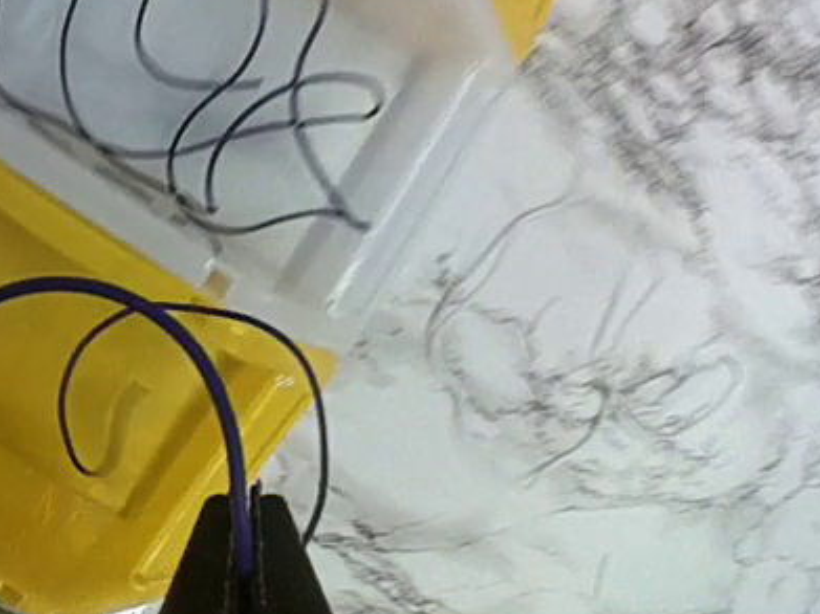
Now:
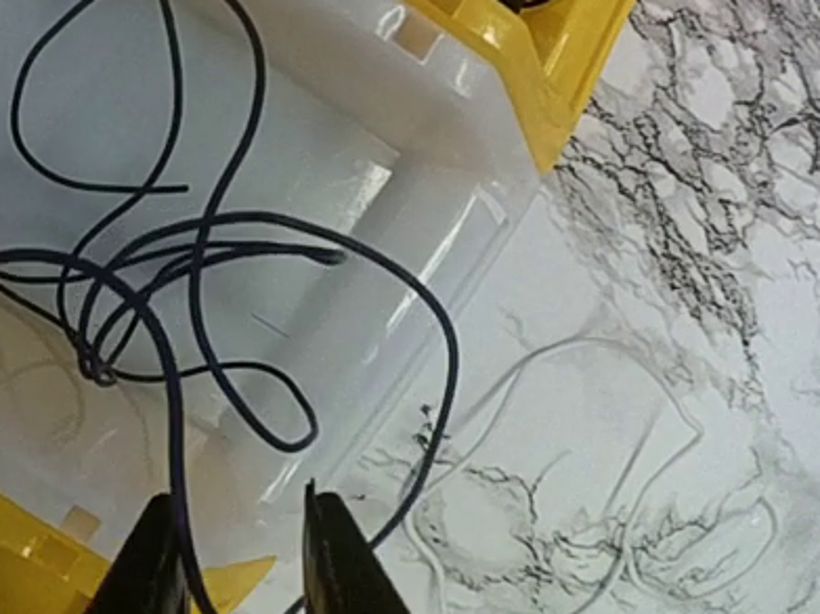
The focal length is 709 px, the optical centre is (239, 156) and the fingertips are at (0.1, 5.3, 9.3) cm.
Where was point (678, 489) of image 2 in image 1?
[651, 339]
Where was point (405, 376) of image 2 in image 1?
[422, 220]
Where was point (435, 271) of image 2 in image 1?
[441, 137]
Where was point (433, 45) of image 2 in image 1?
out of view
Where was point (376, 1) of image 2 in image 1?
out of view
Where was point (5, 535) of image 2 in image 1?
[159, 295]
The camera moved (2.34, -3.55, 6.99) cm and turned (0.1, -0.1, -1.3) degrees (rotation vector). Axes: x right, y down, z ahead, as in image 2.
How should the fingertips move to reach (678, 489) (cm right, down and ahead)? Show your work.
In image 1: (651, 339)
Lens distortion: too large to triangulate
Depth by eye ≈ 20.8 cm
Right of the camera ≈ 16.3 cm
Down from the camera ≈ 12.4 cm
From the fingertips = (right, down, depth) - fingertips = (16.3, 12.4, 20.8) - (0.1, 5.3, 9.3) = (16.2, 7.1, 11.5) cm
Would closing now pinch that exact spot? no
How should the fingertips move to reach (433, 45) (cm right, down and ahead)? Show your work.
In image 1: out of view, so can't triangulate
Depth by eye ≈ 12.4 cm
Right of the camera = (x - centre x) * depth / focal length = (433 - 239) * 12.4 / 709 = 3.4 cm
Down from the camera = (y - centre y) * depth / focal length = (45 - 156) * 12.4 / 709 = -1.9 cm
From the fingertips = (right, down, depth) - fingertips = (3.4, -1.9, 12.4) - (0.1, 5.3, 9.3) = (3.3, -7.2, 3.1) cm
Would closing now pinch that exact spot? no
